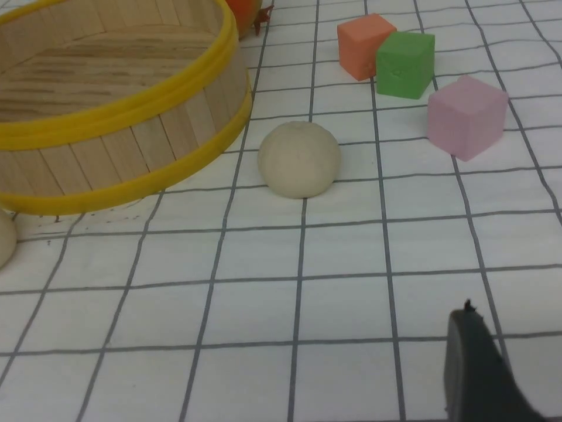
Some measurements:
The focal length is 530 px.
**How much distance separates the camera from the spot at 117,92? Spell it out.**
sixteen inches

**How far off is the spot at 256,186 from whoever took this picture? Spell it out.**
fourteen inches

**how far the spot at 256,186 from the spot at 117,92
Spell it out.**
six inches

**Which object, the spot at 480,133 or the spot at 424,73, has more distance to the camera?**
the spot at 424,73

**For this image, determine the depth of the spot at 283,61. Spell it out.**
eighteen inches

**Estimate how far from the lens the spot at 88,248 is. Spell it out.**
thirteen inches

